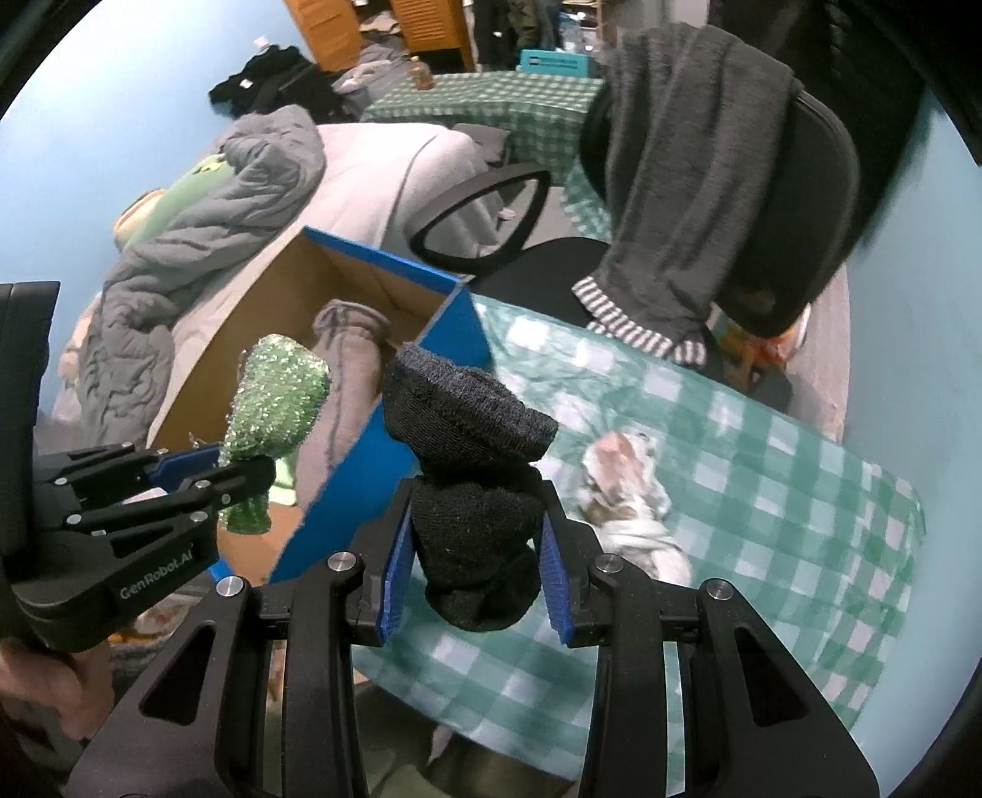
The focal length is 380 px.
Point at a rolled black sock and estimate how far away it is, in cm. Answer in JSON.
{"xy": [469, 455], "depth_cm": 9.0}
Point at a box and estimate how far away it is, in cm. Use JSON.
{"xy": [453, 344], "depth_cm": 29.3}
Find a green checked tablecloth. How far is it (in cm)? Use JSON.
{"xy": [768, 491], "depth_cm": 25.6}
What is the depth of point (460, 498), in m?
0.091
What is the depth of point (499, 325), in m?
0.375
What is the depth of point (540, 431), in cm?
8.9
